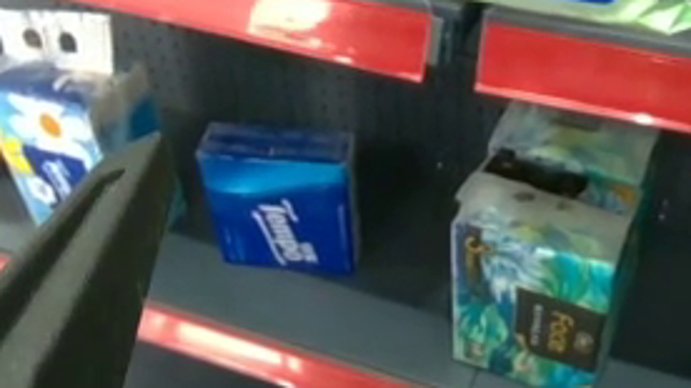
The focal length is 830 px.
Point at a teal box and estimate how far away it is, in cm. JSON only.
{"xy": [539, 244], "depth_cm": 62.6}
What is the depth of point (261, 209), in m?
0.819
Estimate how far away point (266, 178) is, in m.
0.789
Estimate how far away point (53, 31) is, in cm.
79.0
